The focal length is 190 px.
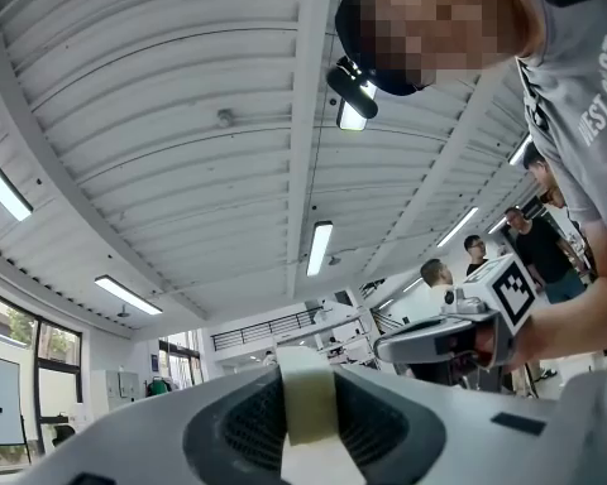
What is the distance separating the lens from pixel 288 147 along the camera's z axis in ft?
5.40

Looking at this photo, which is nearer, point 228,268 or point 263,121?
point 263,121

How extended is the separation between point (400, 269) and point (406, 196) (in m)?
2.82

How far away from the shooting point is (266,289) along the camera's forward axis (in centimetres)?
380.6

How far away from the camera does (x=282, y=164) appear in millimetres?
1766

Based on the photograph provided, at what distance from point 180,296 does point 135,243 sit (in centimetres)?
138.2

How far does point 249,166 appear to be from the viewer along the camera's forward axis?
1.67 metres

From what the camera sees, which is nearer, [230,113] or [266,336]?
[230,113]

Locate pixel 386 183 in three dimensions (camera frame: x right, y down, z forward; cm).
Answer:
(107.8, -79.5, 240.5)

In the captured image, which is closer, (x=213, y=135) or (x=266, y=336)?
(x=213, y=135)

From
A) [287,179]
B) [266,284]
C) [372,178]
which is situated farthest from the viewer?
[266,284]

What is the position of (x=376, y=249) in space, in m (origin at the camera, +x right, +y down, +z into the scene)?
(1.533, 0.123, 3.906)

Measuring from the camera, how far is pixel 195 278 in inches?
105.79

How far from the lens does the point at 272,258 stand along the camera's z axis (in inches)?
116.40

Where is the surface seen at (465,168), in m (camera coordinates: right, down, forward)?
(2.619, -1.305, 2.540)

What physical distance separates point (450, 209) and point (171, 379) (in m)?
7.77

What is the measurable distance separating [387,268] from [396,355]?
17.064 feet

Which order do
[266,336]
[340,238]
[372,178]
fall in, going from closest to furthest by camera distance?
[372,178]
[340,238]
[266,336]

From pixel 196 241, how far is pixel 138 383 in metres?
3.30

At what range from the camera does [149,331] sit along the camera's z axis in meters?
3.29

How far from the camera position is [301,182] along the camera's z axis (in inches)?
70.61

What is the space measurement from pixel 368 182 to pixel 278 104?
1405mm

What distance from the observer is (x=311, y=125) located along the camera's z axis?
4.589ft
